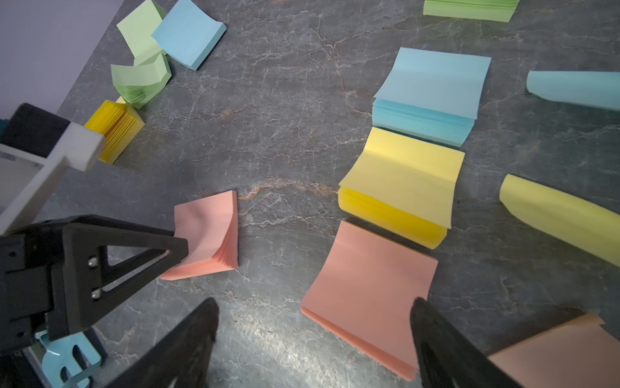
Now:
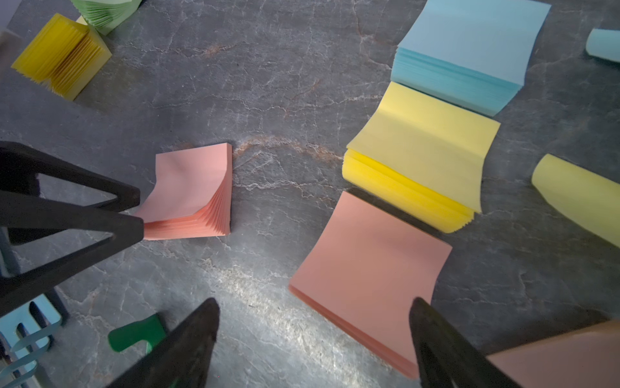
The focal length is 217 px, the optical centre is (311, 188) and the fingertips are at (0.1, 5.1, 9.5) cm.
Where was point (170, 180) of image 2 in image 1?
[189, 225]
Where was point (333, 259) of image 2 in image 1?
[339, 281]
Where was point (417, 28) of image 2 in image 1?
[390, 82]
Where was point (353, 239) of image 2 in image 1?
[353, 262]
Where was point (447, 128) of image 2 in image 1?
[421, 160]
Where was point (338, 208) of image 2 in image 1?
[339, 235]
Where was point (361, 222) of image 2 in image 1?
[360, 246]
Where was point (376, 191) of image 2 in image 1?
[369, 218]
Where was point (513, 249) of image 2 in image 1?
[493, 258]
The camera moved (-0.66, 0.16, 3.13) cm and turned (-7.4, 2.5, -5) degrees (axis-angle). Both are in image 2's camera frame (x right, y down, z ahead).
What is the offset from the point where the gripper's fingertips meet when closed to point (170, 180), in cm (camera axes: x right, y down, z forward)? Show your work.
In image 1: (189, 225)
Lens distortion: small
Corrected for the turn = (189, 225) rotated by (7.4, -2.5, 5) degrees = (176, 186)
Disparity in x = 176 − 170 = 6 px, too small to triangulate
Estimated depth ≈ 20.5 cm
Right of the camera = (x − centre x) × depth ÷ focal length = (170 − 311) × 20.5 ÷ 217 = -13.3 cm
Down from the camera = (y − centre y) × depth ÷ focal length = (180 − 188) × 20.5 ÷ 217 = -0.8 cm
Offset = (right, down, depth) − fingertips = (-13.3, -0.8, 20.5) − (0.1, 5.1, 9.5) = (-13.4, -5.9, 11.0) cm
Would closing now pinch that exact spot? no
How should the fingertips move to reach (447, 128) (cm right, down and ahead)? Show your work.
In image 1: (421, 160)
Lens distortion: small
Corrected for the turn = (421, 160) rotated by (7.4, -2.5, 5) degrees = (415, 141)
Disparity in x = 415 − 447 = -32 px
Pixels from centre = 415 − 311 = 104 px
Depth = (focal length × move right − pixels from centre × move ahead) ÷ disparity = (217 × (-0.66) − 104 × 3.13) ÷ (-32) = (-143.22 − 325.52) ÷ (-32) = -468.74 ÷ (-32) = 14.6 cm
Right of the camera ≈ 9.1 cm
Down from the camera ≈ -3.8 cm
Offset = (right, down, depth) − fingertips = (9.1, -3.8, 14.6) − (0.1, 5.1, 9.5) = (9.0, -8.9, 5.1) cm
Would closing now pinch that exact spot? no
